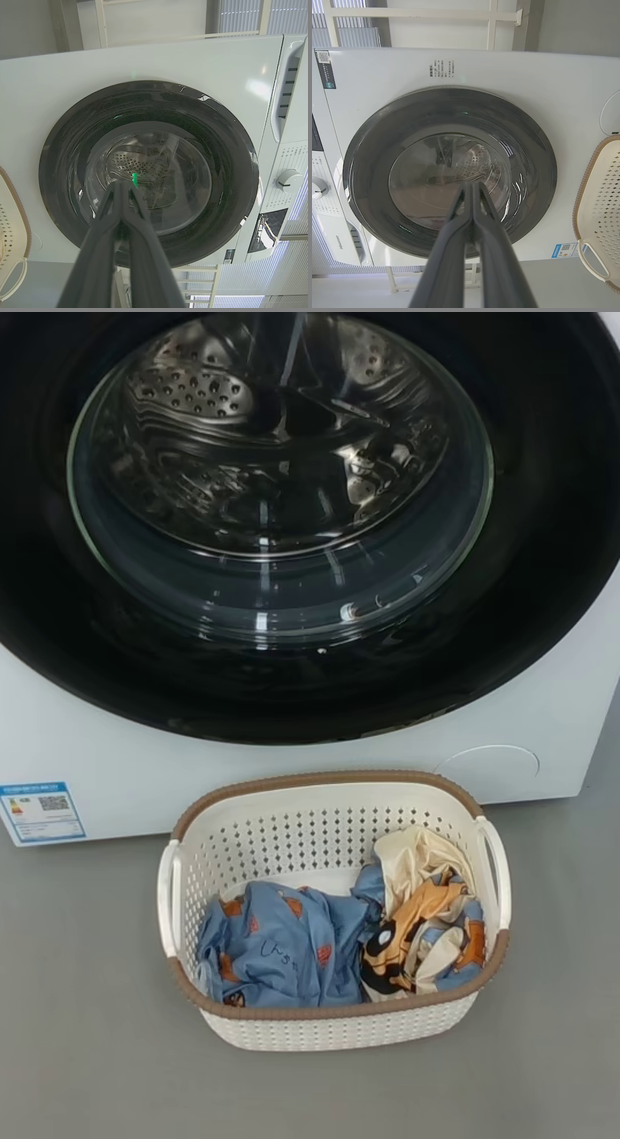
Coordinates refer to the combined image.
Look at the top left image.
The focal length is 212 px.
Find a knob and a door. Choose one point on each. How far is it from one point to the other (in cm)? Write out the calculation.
Knob: pixel (289, 181), depth ≈ 43.2 cm
Door: pixel (67, 171), depth ≈ 43.6 cm
Offset in the image plane ≈ 46.0 cm
Depth offset = 43.6 − 43.2 = 0.4 cm
Total distance = √(offset in the image plane² + depth offset²) = √(46.0² + 0.4²) = 46.0 cm
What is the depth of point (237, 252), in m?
0.556
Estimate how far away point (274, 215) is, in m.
0.493
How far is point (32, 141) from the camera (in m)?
0.438
